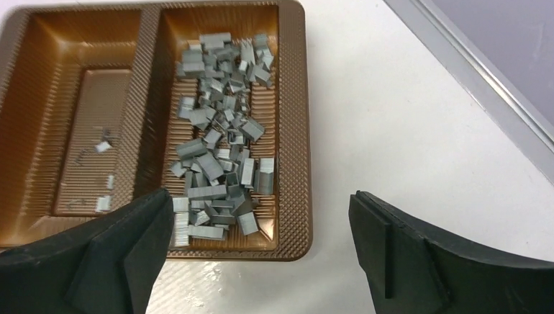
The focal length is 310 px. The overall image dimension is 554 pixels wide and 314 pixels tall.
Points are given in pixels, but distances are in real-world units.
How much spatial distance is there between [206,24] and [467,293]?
26.6 cm

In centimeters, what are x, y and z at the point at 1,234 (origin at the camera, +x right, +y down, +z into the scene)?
(-19.9, 5.6, 21.7)

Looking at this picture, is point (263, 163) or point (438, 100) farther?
point (438, 100)

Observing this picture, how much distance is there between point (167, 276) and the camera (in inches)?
9.01

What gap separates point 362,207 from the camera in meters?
0.134

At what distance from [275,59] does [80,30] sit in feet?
0.573

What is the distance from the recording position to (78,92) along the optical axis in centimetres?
27.4

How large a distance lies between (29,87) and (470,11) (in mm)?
405

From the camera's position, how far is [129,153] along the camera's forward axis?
0.207 metres

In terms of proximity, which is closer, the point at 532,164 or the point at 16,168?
the point at 16,168

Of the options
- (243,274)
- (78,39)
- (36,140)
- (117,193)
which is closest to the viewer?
(117,193)

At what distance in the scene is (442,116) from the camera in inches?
10.48

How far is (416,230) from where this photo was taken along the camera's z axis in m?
0.095

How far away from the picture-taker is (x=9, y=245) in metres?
0.219

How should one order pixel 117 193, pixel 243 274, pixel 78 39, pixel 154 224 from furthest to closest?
1. pixel 78 39
2. pixel 243 274
3. pixel 117 193
4. pixel 154 224

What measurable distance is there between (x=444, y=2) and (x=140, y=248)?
0.361 m

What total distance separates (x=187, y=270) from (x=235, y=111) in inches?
5.10

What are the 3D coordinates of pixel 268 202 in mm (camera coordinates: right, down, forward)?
(-7, 33, 233)

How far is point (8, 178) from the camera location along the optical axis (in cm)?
22.5

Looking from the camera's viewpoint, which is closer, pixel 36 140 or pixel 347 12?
pixel 36 140

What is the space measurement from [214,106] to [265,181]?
7.8cm

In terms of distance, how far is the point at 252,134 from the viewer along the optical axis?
0.244 metres

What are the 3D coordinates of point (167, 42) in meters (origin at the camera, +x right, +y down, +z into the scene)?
(-0.092, -0.097, 0.259)
